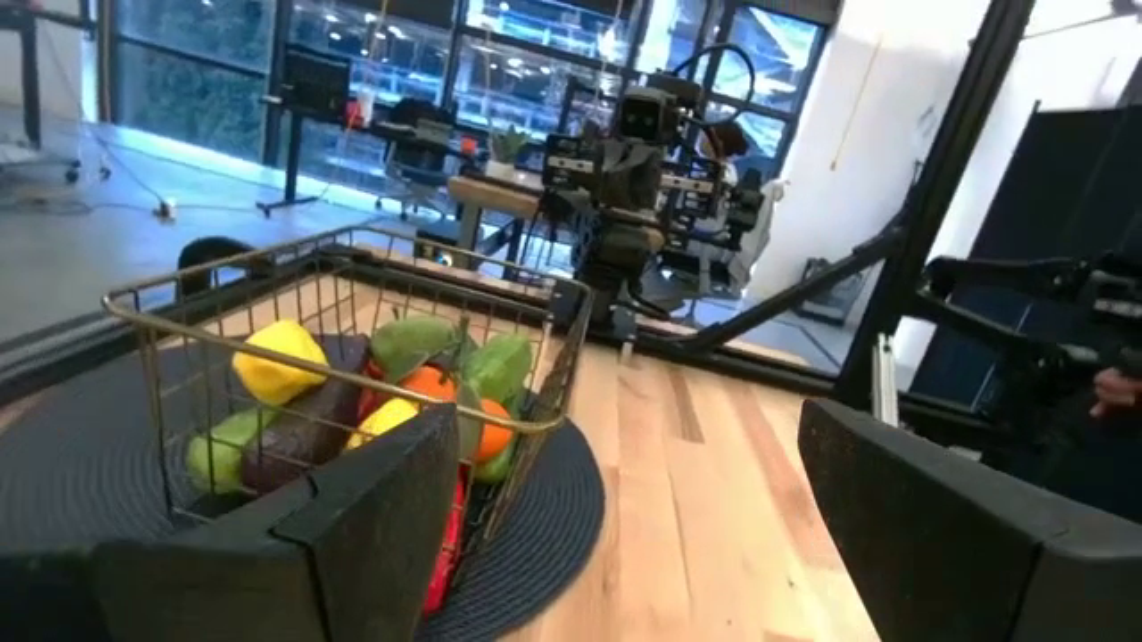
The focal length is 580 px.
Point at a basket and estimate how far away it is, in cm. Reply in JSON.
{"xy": [347, 279], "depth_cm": 76.0}
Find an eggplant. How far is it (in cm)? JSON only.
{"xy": [298, 443], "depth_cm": 32.0}
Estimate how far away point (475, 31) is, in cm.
405.1
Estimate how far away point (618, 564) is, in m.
0.372
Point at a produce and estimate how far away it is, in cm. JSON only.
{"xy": [239, 427], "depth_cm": 33.1}
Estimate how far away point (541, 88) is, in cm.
415.1
